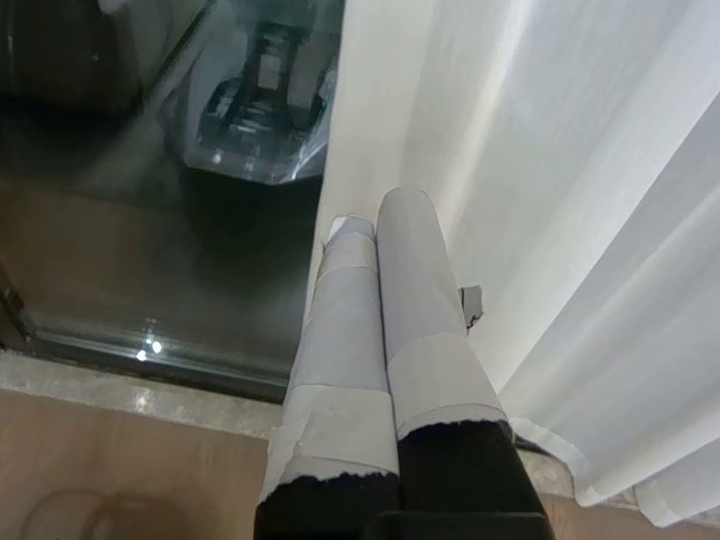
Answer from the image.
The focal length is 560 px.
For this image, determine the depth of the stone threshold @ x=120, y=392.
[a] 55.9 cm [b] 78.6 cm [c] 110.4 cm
c
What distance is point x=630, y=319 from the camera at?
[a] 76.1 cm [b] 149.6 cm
a
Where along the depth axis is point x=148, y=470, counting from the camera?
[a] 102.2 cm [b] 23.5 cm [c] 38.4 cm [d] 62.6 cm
a
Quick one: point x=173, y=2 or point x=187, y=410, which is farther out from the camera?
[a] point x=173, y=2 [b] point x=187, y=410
b
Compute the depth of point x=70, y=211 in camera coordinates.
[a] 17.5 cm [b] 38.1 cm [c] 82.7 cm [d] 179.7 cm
c
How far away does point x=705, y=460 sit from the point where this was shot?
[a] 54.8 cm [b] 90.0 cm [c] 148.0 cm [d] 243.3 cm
b
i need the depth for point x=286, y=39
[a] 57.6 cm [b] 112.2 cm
a
